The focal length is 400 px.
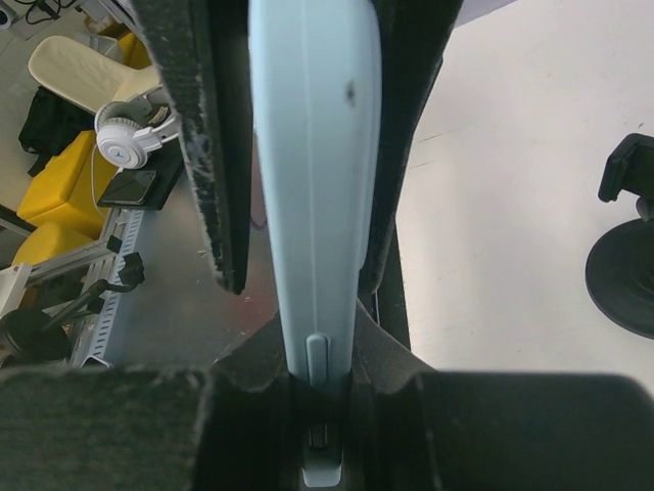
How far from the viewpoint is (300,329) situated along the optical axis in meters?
0.07

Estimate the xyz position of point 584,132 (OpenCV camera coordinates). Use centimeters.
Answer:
(28.4, -13.1, 43.8)

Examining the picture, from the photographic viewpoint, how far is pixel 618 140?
0.41m

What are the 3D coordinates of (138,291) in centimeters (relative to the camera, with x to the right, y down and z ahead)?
(-32.3, 6.8, 67.5)

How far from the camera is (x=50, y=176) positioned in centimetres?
235.7

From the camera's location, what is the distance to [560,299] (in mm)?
370

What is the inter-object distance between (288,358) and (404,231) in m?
0.42

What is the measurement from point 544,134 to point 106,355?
69.9 centimetres

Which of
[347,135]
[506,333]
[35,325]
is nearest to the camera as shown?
[347,135]

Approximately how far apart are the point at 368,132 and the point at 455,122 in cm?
53.0

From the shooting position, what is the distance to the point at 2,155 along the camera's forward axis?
239.9 cm

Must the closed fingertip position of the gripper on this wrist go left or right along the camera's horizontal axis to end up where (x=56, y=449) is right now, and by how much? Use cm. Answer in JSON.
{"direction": "left", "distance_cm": 1.9}

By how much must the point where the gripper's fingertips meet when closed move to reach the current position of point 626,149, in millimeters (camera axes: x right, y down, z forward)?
(160, -71, 59)

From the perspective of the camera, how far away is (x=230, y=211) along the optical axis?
0.264 ft

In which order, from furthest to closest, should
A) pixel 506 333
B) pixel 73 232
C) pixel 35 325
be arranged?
1. pixel 73 232
2. pixel 35 325
3. pixel 506 333

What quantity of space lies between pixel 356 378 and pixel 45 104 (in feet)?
10.26

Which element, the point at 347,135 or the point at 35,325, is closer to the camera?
the point at 347,135

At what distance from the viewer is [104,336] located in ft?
2.16

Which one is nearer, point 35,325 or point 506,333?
point 506,333

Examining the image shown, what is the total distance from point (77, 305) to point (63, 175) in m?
1.99

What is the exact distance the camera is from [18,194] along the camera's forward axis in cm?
244.0

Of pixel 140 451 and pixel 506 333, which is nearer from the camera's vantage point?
pixel 140 451

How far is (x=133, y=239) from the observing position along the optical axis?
0.76m

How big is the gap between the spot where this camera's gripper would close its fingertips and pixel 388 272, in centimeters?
32.9

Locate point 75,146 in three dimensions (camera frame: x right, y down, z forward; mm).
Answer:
(-1537, -631, 2397)

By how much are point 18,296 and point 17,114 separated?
2.36m

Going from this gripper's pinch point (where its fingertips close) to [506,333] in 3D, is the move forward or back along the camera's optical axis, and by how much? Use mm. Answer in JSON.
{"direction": "forward", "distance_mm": 229}
